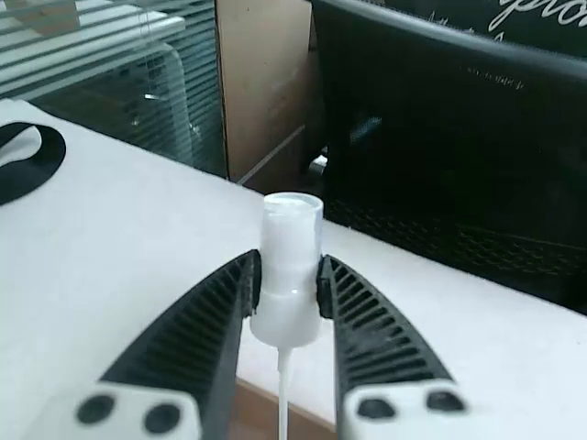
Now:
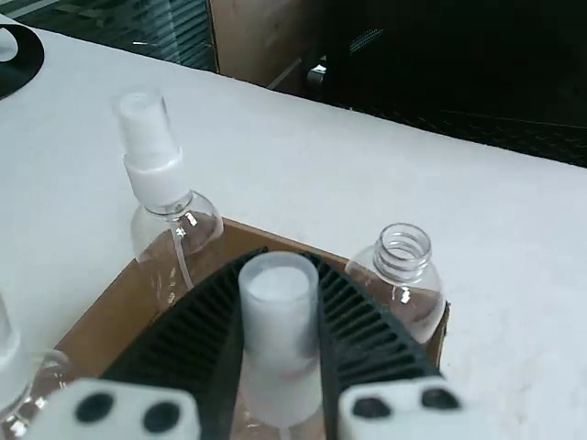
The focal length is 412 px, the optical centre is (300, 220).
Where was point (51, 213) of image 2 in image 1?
[62, 336]
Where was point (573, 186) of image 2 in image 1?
[555, 326]
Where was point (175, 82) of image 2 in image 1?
[187, 188]
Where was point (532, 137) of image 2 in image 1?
[519, 254]
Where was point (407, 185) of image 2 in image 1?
hidden
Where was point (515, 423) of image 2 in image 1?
out of view
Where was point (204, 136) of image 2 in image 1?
[211, 250]
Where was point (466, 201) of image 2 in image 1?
[454, 338]
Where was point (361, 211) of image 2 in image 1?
hidden
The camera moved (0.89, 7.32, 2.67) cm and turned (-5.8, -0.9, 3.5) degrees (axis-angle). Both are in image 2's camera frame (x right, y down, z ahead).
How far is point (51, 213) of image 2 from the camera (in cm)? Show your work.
In image 1: (62, 336)
Lens distortion: small
Without the rotation = (62, 336) rotated by (5.8, 0.9, -3.5) degrees = (82, 305)
Parallax in y = 305 - 213 = 92 px
Pixels from centre = 305 - 220 = 85 px
Depth = (focal length * move down - pixels from centre * move ahead) / parallax = (412 * 7.32 - 85 * 2.67) / 92 = (3015.84 - 226.95) / 92 = 2788.89 / 92 = 30.3 cm
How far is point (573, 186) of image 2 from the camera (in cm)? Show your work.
In image 1: (555, 326)
Lens distortion: small
Without the rotation = (555, 326) rotated by (5.8, 0.9, -3.5) degrees = (564, 268)
Parallax in y = 268 - 186 = 82 px
Pixels from centre = 268 - 220 = 48 px
Depth = (focal length * move down - pixels from centre * move ahead) / parallax = (412 * 7.32 - 48 * 2.67) / 82 = (3015.84 - 128.16) / 82 = 2887.68 / 82 = 35.2 cm
